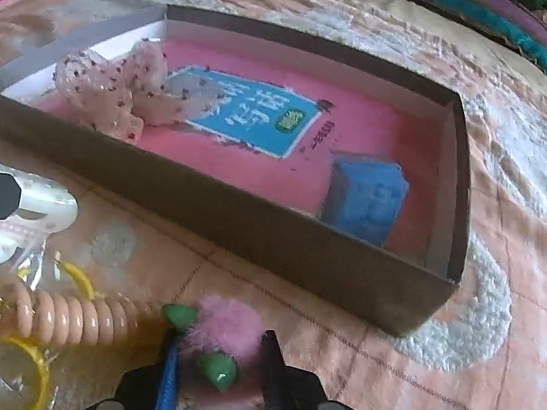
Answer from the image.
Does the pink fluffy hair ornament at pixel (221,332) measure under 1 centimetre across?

nope

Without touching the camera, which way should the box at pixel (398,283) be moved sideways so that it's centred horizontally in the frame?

left

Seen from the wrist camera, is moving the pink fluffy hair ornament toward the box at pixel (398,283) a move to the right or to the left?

right

